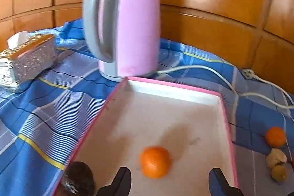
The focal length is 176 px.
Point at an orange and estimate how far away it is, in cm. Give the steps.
Pixel: (155, 161)
Edge pixels: (139, 165), (172, 159)
Span in the image = √((172 − 139)² + (165 − 159)²) = 34 px
Physical span ≈ 3.6 cm
Distance from the camera = focal length × physical span ÷ span in the image = 176 × 3.6 ÷ 34 = 18.6 cm
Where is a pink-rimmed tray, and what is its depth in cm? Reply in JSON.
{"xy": [220, 108], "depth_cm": 29.3}
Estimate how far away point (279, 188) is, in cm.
21.8
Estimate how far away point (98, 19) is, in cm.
23.3
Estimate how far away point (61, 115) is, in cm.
26.7
